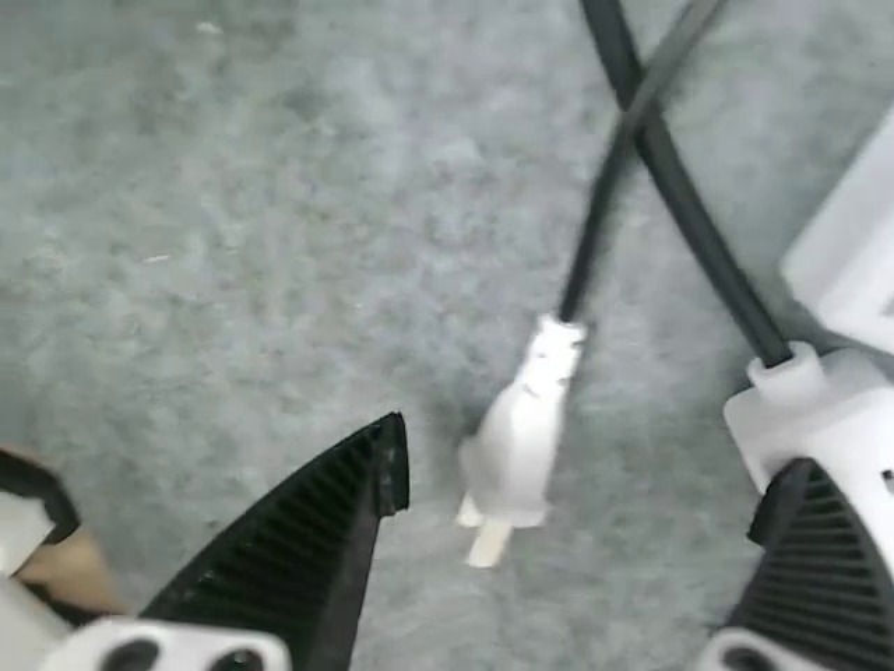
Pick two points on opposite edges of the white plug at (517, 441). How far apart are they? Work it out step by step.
Real size ≈ 1.8 cm
Endpoints: (476, 433), (556, 450)
Size in pixels = √((556 - 476)² + (450 - 433)²) = 82 px
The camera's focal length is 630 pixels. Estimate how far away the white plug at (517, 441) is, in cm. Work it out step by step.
Distance = focal length × real size / size in pixels = 630 × 1.8 / 82 = 13.8 cm
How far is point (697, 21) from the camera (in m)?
0.10
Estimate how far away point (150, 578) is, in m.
0.17
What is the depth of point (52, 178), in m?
0.12
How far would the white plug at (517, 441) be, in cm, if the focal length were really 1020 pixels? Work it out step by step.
Distance = focal length × real size / size in pixels = 1020 × 1.8 / 82 = 22.4 cm
